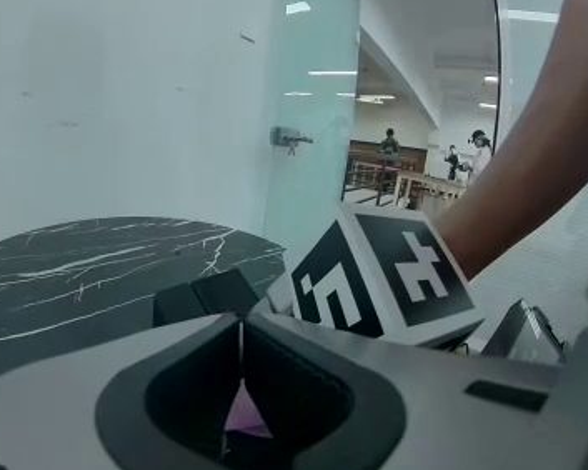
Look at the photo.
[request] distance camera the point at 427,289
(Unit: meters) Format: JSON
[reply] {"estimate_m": 0.099}
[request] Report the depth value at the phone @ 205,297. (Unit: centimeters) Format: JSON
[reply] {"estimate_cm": 27.8}
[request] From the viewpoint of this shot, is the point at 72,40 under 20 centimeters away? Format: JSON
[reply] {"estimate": false}
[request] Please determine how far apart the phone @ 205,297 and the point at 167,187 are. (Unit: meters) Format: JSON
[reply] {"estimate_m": 0.620}
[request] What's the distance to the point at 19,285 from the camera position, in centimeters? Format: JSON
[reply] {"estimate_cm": 27.6}
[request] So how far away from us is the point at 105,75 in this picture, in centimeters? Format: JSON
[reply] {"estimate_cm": 48.4}
